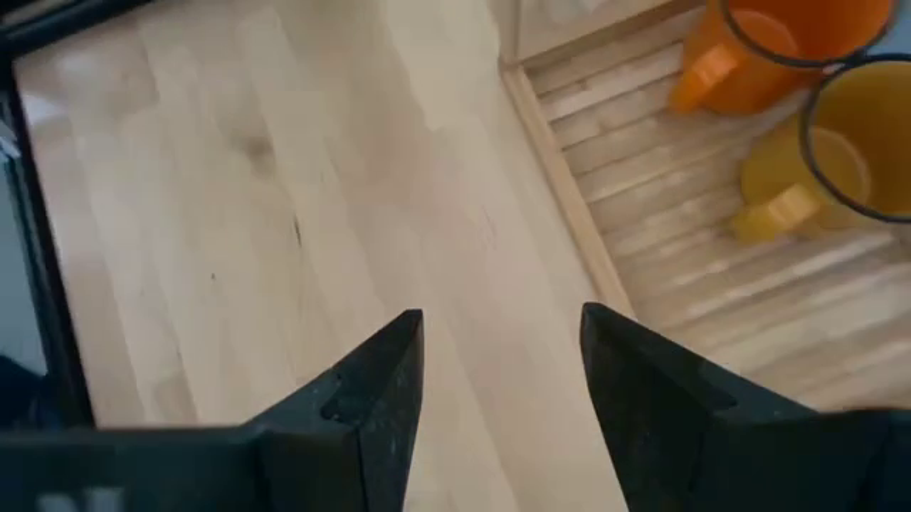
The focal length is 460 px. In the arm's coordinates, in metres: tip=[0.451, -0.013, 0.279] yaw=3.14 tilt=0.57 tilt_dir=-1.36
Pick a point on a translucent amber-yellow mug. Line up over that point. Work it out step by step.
Translucent amber-yellow mug: at (827, 199)
Spot straight below the gripper: (517, 345)
Offset right in the image: about 0.200 m
Offset up in the image: about 0.089 m
Image right, in the arm's axes = (cos(yaw), sin(yaw)) = (cos(3.14), sin(3.14)) = (-1.000, 0.002)
Image up, in the arm's axes = (-sin(yaw), cos(yaw)) = (-0.002, -1.000)
Move = offset right * image right + offset up * image up = 0.200 * (-1.000, 0.002) + 0.089 * (-0.002, -1.000) = (-0.200, -0.089) m
New position = tip + move = (0.451, -0.013) + (-0.200, -0.089) = (0.251, -0.102) m
Length of the move = sqrt((-0.200)^2 + (-0.089)^2) = 0.219 m
Lined up to begin with (within 0.02 m)? 0.219 >= 0.02, so no
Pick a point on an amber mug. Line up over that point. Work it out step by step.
Amber mug: at (783, 59)
Spot straight below the gripper: (517, 345)
Offset right in the image: about 0.181 m
Offset up in the image: about 0.184 m
Image right, in the arm's axes = (cos(yaw), sin(yaw)) = (cos(3.14), sin(3.14)) = (-1.000, 0.002)
Image up, in the arm's axes = (-sin(yaw), cos(yaw)) = (-0.002, -1.000)
Move = offset right * image right + offset up * image up = 0.181 * (-1.000, 0.002) + 0.184 * (-0.002, -1.000) = (-0.181, -0.184) m
New position = tip + move = (0.451, -0.013) + (-0.181, -0.184) = (0.270, -0.197) m
Length of the move = sqrt((-0.181)^2 + (-0.184)^2) = 0.258 m
Lined up to begin with (within 0.02 m)? 0.258 >= 0.02, so no
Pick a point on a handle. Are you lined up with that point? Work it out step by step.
Handle: at (703, 76)
Spot straight below the gripper: (517, 345)
Offset right in the image: about 0.139 m
Offset up in the image: about 0.188 m
Image right, in the arm's axes = (cos(yaw), sin(yaw)) = (cos(3.14), sin(3.14)) = (-1.000, 0.002)
Image up, in the arm's axes = (-sin(yaw), cos(yaw)) = (-0.002, -1.000)
Move = offset right * image right + offset up * image up = 0.139 * (-1.000, 0.002) + 0.188 * (-0.002, -1.000) = (-0.139, -0.188) m
New position = tip + move = (0.451, -0.013) + (-0.139, -0.188) = (0.312, -0.201) m
Length of the move = sqrt((-0.139)^2 + (-0.188)^2) = 0.234 m
Lined up (within 0.02 m)? 0.234 >= 0.02, so no
